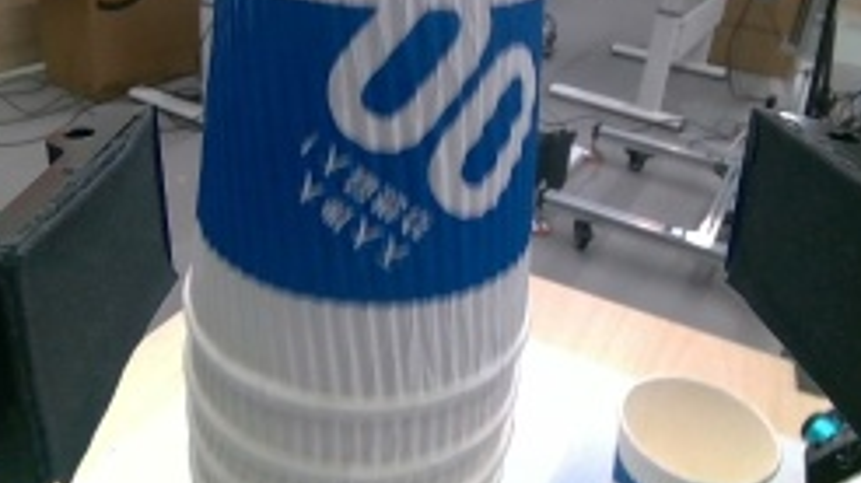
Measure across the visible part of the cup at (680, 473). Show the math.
True size ≈ 6.9 cm
Endpoints: (614, 466), (763, 482)
Size in pixels = sqrt((763 - 614)^2 + (482 - 466)^2) = 150 px
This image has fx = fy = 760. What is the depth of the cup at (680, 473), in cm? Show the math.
Depth = focal length * true size / size in pixels = 760 * 6.9 / 150 = 35.0 cm
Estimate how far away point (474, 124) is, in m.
0.128
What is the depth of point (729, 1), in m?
3.139
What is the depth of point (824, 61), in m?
1.634
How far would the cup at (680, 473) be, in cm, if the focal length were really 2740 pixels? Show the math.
Depth = focal length * true size / size in pixels = 2740 * 6.9 / 150 = 126.0 cm
